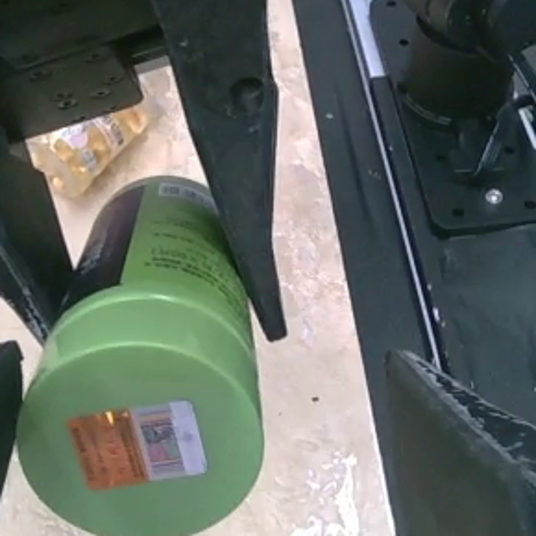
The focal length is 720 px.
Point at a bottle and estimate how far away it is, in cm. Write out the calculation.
Position in the image: (141, 435)
Edges: (41, 359), (255, 359)
Size in the image = 255 - 41 = 214 px
True size ≈ 4.3 cm
Distance = focal length * true size / size in the image = 720 * 4.3 / 214 = 14.5 cm
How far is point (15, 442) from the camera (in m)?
0.142
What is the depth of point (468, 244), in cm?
39.4
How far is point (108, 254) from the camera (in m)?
0.175
